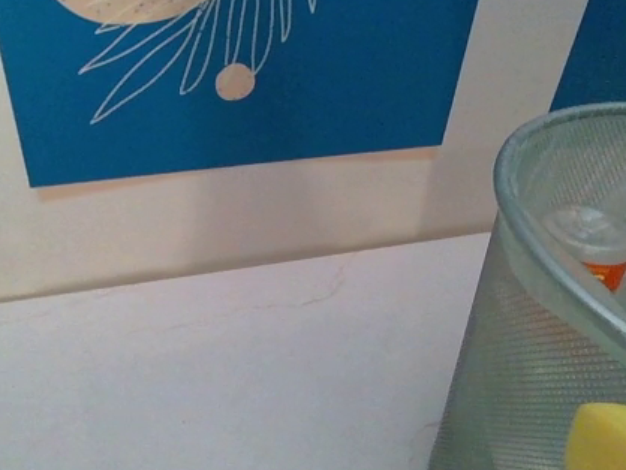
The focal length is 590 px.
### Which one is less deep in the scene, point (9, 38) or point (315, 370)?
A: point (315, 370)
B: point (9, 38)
B: point (9, 38)

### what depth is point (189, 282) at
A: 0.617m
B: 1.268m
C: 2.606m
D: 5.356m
A: 0.617m

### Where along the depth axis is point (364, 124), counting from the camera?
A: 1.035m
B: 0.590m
B: 0.590m

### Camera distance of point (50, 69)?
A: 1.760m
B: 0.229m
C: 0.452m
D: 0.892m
C: 0.452m

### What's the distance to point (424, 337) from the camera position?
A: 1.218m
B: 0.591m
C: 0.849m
B: 0.591m

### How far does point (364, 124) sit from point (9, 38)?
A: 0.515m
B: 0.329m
B: 0.329m

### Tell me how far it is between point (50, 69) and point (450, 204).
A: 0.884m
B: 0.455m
B: 0.455m

